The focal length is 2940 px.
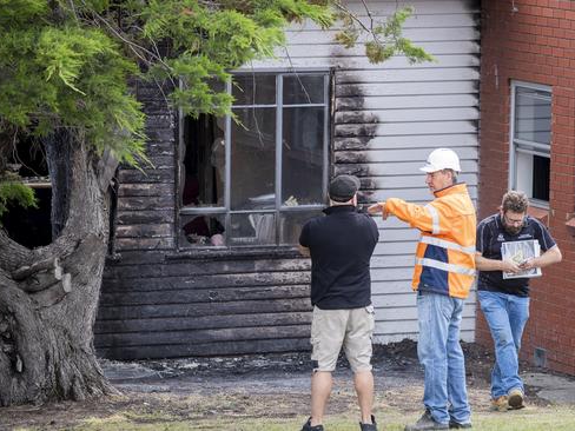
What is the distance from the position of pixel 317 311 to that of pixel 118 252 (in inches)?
481

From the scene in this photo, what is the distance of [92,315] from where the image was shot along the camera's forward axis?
24439 mm

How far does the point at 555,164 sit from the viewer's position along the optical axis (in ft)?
99.3

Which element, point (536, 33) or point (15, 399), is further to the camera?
point (536, 33)

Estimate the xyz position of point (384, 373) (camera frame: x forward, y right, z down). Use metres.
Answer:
(30.66, 1.01, 1.65)

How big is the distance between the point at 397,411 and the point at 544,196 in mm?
7808

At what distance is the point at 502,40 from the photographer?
31.7 metres

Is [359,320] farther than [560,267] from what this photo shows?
No

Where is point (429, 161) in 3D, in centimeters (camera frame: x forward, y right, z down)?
(1934, 93, -35)

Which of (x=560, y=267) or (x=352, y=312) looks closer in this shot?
(x=352, y=312)

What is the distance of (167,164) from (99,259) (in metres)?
6.54

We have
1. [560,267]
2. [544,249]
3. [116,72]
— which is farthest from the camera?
[560,267]

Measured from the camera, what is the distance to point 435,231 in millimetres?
19085

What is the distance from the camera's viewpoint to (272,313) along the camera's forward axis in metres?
32.0

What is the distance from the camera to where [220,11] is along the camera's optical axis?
62.4ft

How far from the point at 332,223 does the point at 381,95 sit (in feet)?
44.8

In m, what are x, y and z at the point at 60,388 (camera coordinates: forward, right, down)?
(23.71, -1.82, 1.39)

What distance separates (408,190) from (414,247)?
0.68 metres

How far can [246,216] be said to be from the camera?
31912mm

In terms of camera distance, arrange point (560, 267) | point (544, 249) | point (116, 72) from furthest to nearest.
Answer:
point (560, 267) > point (544, 249) > point (116, 72)

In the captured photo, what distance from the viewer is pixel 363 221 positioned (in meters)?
18.6

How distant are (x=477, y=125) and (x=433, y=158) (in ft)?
44.7

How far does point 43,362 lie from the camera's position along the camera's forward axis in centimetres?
2347
